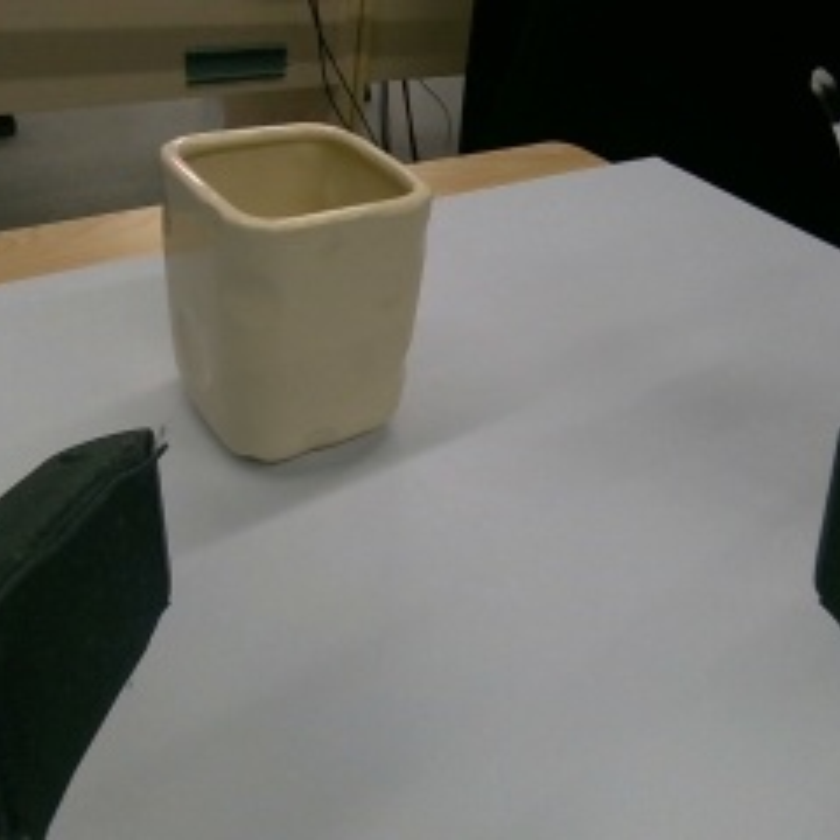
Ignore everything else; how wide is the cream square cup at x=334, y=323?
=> Measured across, the cream square cup at x=334, y=323 comes to 0.094 m.
